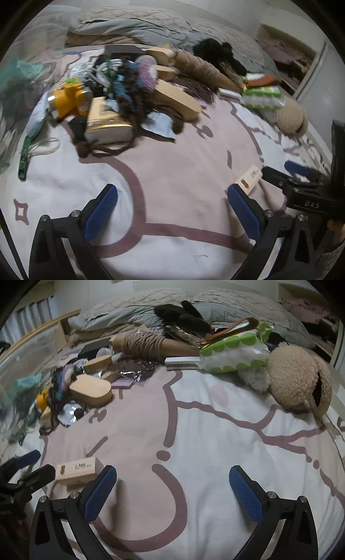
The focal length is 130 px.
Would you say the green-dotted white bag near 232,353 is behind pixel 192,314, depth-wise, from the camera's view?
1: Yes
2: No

2

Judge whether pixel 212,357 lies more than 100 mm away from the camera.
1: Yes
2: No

1

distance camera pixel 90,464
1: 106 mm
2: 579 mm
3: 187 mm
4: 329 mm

1

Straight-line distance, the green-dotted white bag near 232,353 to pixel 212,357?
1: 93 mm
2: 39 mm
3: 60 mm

2

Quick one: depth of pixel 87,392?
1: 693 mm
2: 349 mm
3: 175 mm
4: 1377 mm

3

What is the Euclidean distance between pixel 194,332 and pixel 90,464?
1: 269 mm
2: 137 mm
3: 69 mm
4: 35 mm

1

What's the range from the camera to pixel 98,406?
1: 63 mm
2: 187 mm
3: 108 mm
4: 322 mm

2

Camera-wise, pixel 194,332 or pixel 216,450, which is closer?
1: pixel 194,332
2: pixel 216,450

2

